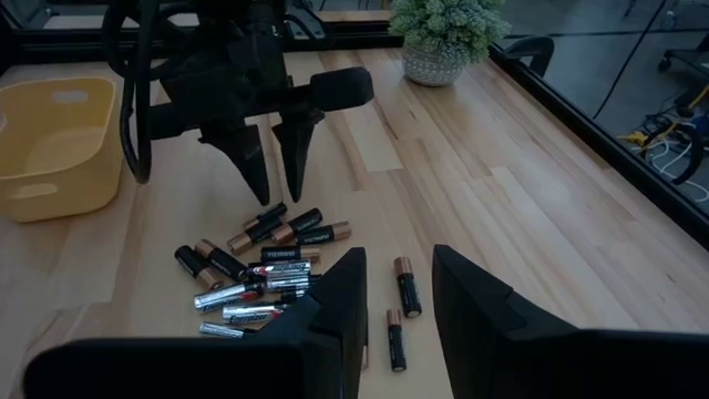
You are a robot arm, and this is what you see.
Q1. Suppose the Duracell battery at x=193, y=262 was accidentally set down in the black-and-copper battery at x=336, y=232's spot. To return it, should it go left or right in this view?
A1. left

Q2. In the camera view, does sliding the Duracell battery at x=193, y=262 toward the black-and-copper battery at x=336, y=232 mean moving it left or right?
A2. right

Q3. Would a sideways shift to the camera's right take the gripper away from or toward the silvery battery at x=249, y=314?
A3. away from

